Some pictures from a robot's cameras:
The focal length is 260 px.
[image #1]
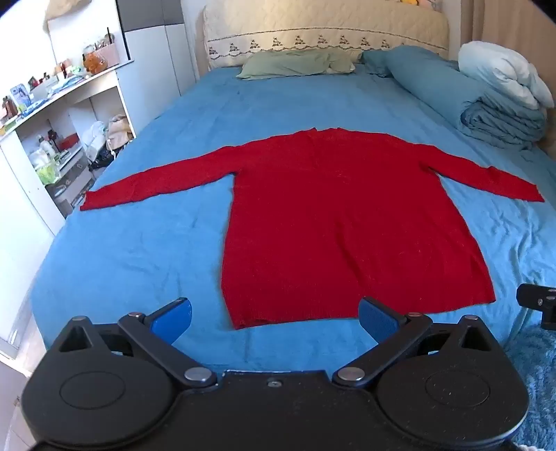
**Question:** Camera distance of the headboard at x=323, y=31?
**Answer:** 139.5 cm.

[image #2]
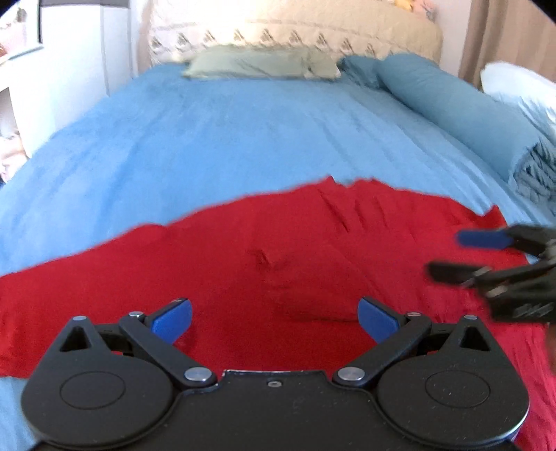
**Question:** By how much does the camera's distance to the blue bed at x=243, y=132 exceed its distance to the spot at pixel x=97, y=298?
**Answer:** My estimate is 28.9 cm.

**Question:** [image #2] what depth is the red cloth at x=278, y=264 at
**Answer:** Roughly 25.3 cm.

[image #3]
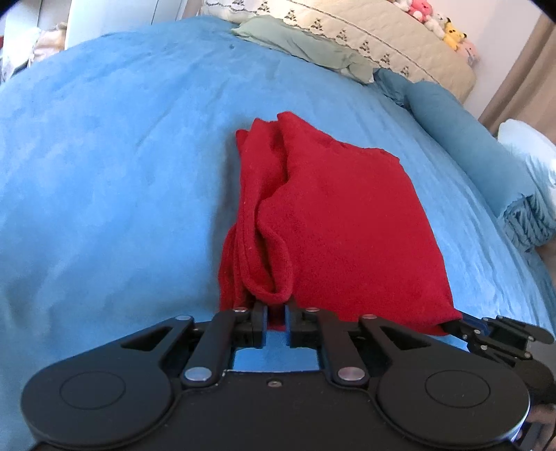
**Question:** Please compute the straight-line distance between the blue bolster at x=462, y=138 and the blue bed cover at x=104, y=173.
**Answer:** About 102.4 cm, straight-line.

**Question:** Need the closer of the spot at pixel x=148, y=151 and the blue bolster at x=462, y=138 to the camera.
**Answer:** the spot at pixel x=148, y=151

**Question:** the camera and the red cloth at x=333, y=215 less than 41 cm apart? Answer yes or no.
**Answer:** yes

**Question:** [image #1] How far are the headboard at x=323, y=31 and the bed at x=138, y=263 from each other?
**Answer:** Approximately 189.0 cm.

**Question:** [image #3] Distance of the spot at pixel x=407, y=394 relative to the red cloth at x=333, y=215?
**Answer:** Roughly 16.0 cm in a straight line.

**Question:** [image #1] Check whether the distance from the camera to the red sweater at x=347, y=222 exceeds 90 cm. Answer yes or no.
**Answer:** no

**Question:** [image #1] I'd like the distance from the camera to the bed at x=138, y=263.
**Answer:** Looks like 40.8 cm.

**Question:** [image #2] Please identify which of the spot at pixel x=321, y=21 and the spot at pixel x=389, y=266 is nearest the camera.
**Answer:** The spot at pixel x=389, y=266 is in front.

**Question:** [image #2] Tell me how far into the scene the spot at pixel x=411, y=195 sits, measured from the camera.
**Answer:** Depth: 36.8 cm.

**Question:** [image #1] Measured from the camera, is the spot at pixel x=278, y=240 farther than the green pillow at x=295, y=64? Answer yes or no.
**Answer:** no

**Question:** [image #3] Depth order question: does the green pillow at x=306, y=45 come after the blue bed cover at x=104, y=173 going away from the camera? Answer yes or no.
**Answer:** yes

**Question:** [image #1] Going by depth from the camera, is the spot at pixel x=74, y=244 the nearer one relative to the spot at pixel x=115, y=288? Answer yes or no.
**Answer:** no

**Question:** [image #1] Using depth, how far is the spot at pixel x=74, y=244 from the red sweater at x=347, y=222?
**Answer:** It's about 56.3 cm.

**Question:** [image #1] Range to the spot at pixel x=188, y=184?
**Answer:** About 55.2 cm.

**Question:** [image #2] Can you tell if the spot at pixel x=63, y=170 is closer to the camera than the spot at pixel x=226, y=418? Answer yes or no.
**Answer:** no

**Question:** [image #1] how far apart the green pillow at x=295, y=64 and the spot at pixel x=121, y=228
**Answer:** About 135.0 cm apart.

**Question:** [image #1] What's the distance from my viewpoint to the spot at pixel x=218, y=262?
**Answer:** Its depth is about 39.0 cm.

